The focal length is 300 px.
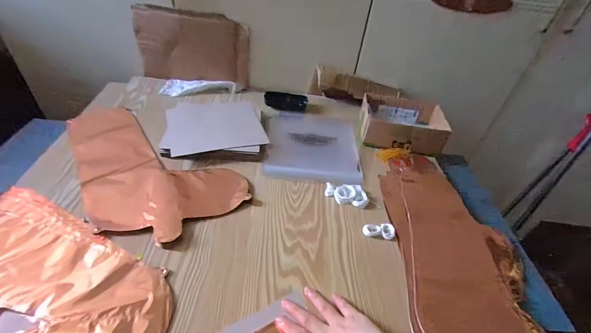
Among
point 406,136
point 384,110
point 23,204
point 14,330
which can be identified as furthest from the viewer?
point 384,110

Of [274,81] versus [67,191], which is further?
[274,81]

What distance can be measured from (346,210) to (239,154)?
9.65 inches

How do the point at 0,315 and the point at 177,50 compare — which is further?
the point at 177,50

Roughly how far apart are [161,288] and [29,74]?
36.84 inches

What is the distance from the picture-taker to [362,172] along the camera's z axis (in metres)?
0.613

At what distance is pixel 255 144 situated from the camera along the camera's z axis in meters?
0.635

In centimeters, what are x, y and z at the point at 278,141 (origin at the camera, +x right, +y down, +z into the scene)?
(-3.7, -5.7, 66.9)

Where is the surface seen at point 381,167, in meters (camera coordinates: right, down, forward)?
(0.183, 0.003, 0.634)

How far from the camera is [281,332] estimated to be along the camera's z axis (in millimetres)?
371

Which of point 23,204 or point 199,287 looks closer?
point 199,287

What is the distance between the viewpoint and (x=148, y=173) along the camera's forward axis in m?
0.552

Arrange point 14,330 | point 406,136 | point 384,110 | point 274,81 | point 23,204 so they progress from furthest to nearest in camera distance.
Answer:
point 274,81, point 384,110, point 406,136, point 23,204, point 14,330

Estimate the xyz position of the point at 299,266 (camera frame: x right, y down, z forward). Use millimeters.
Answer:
(7, 149, 447)

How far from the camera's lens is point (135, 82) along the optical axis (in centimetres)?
78.3

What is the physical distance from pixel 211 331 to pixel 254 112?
476mm

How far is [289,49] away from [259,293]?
647mm

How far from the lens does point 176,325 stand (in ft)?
1.204

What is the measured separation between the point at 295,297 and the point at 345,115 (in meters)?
0.485

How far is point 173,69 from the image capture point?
0.807 metres

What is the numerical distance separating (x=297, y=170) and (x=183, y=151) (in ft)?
0.753

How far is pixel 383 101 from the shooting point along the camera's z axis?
2.459 feet

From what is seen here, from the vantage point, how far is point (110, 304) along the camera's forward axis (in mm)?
376
